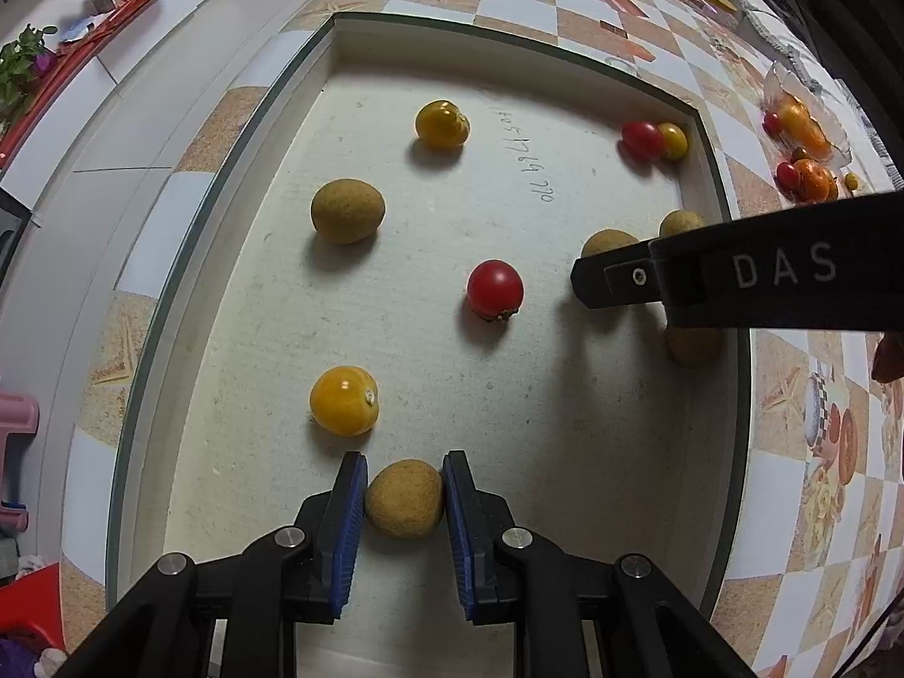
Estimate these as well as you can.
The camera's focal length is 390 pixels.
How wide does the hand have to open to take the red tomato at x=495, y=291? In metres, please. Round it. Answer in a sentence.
It measures about 0.02 metres.
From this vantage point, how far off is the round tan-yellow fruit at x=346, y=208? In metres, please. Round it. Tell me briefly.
About 0.13 metres.
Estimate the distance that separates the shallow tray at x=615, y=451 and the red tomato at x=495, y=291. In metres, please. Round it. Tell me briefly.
0.08 metres or so.
